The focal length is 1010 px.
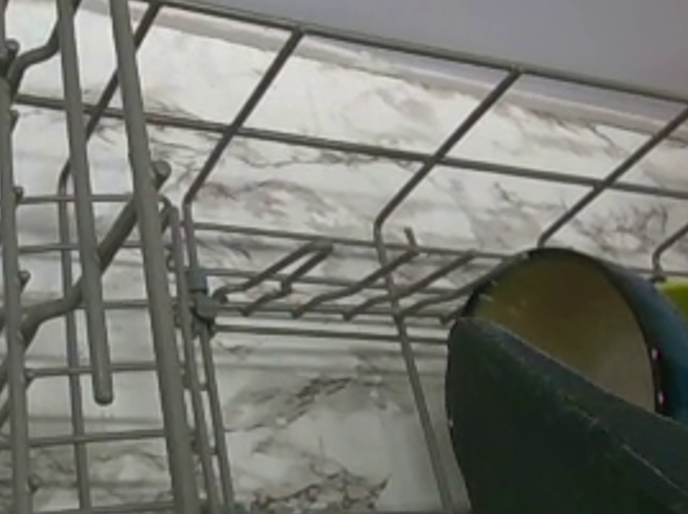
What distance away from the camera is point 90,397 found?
0.447 metres

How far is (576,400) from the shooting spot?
0.370 feet

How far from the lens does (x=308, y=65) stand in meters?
0.650

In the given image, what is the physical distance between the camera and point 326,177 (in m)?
0.601

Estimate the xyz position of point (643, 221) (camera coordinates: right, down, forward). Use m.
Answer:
(0.203, -0.025, 0.727)

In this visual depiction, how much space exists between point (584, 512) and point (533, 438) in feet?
0.048

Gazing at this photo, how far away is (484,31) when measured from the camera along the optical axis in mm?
702

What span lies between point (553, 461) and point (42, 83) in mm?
476

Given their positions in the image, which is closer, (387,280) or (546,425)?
(546,425)

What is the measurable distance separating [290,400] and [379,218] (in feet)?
0.452

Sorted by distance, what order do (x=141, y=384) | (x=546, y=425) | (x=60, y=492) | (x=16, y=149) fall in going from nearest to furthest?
(x=546, y=425) < (x=60, y=492) < (x=141, y=384) < (x=16, y=149)

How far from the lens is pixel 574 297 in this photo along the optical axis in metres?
0.434

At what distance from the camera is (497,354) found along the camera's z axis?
5.21 inches

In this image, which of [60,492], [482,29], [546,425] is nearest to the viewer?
[546,425]

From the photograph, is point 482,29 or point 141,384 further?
point 482,29

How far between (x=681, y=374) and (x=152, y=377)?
0.744 feet

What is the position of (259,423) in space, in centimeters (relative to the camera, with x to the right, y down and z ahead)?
(-4.1, 8.0, 48.5)

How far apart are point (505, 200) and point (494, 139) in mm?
55

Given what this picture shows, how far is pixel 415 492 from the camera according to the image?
507mm

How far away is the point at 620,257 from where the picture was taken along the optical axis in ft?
2.269

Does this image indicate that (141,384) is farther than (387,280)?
No

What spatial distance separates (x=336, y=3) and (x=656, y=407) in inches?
14.29

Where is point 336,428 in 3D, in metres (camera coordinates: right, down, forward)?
(-0.005, 0.085, 0.505)
